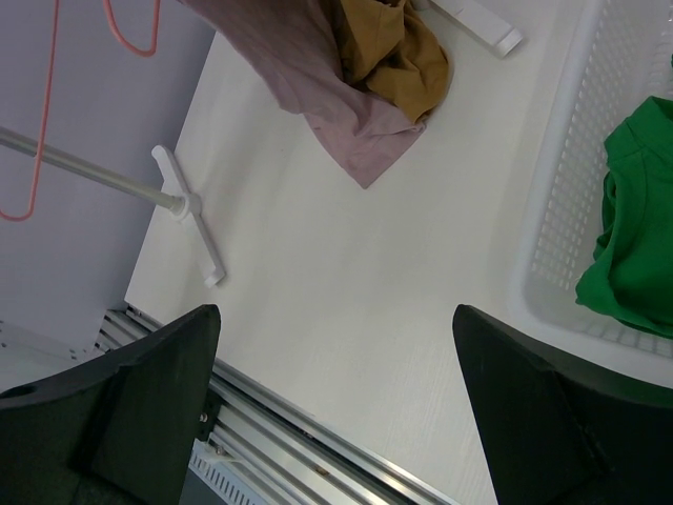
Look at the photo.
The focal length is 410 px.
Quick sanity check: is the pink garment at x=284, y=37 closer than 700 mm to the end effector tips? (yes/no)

Yes

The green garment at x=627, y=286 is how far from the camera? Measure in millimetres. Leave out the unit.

303

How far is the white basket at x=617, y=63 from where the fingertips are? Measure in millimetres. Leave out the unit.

373

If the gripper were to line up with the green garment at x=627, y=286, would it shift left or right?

right

